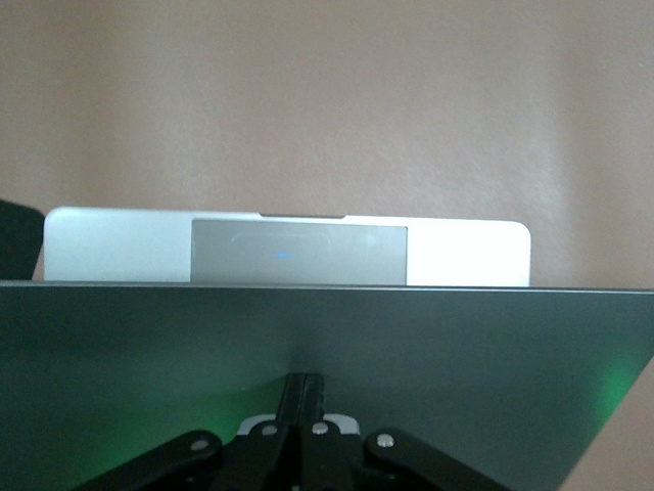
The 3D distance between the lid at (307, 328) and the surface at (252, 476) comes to 0.068 m.
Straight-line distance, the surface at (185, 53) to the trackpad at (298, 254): 0.144 m.
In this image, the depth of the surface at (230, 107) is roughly 0.249 m.
